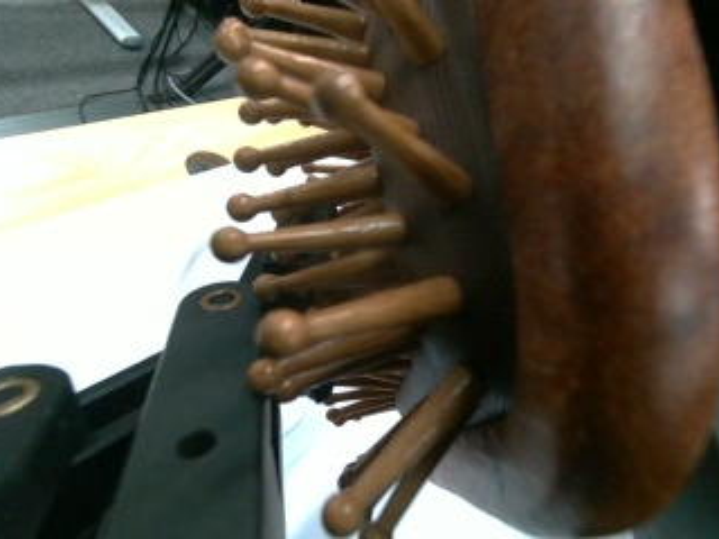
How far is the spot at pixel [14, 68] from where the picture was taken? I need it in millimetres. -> 1270
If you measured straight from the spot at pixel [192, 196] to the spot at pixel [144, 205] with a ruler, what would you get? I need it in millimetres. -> 40
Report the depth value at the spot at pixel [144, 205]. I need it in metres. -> 0.403
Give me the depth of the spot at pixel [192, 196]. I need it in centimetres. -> 42.8
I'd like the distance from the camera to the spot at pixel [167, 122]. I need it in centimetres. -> 48.8
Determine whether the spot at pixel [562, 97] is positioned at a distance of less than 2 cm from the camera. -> no
